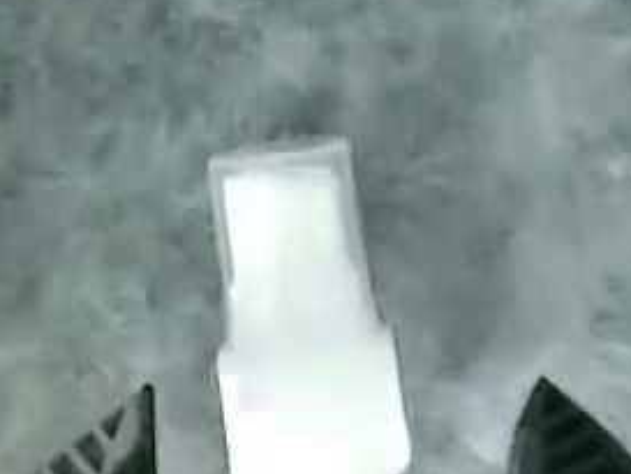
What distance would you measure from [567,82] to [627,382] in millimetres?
42

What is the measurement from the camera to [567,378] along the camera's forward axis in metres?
0.142

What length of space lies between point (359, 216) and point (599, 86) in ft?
0.110

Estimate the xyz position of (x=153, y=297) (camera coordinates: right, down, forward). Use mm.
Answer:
(-22, 8, 139)

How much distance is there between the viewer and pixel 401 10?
130mm

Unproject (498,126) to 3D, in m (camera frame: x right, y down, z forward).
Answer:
(0.023, -0.014, 0.133)

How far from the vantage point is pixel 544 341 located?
14.1cm

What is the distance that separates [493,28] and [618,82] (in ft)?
0.055

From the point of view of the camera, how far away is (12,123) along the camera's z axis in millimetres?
133

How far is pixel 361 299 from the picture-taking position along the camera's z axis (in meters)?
0.127

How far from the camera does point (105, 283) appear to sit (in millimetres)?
139

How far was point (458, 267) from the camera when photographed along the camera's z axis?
0.138 m

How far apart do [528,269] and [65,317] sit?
0.062m

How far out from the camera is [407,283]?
0.139m

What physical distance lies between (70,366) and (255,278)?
3.4 centimetres

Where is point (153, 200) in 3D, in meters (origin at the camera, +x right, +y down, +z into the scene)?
(-0.021, -0.005, 0.136)

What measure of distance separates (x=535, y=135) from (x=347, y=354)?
0.037 m

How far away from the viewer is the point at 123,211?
0.136 m
